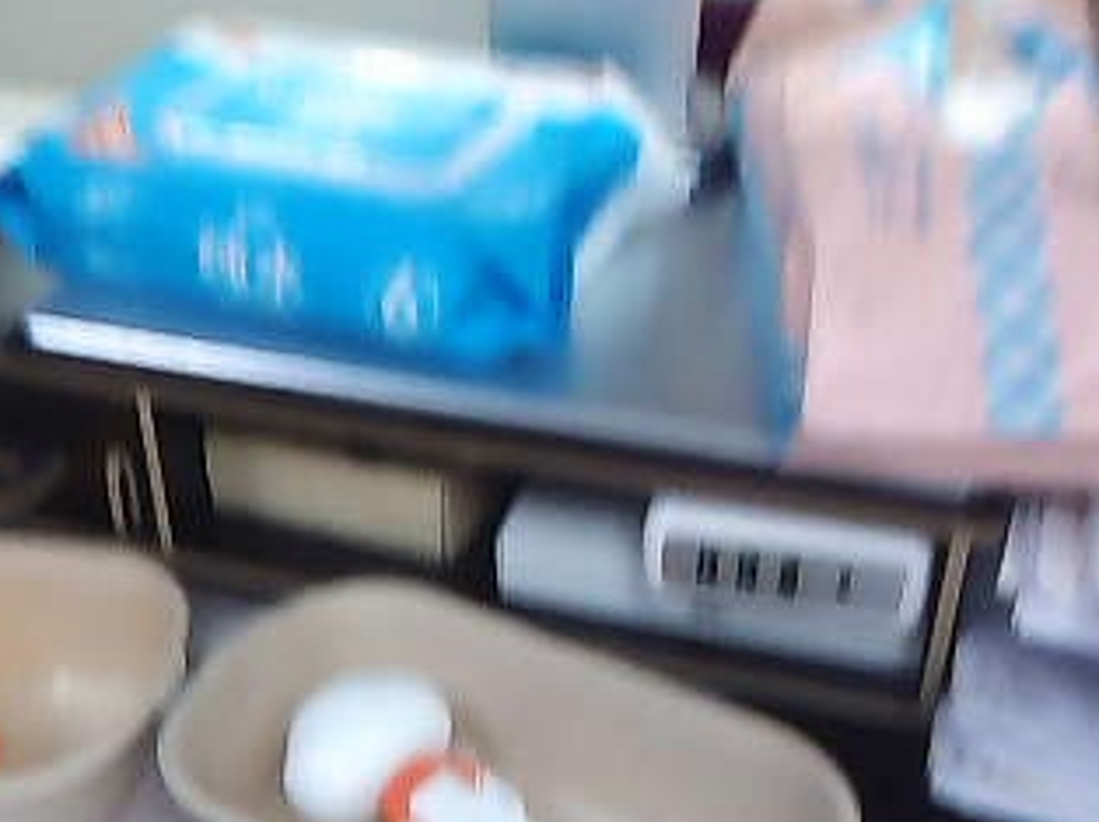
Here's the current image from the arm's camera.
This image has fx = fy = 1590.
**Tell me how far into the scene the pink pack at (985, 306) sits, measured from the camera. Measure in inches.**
15.7 in

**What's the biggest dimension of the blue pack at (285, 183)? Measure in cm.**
18.4 cm

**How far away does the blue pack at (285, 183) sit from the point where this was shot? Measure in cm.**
48.2 cm

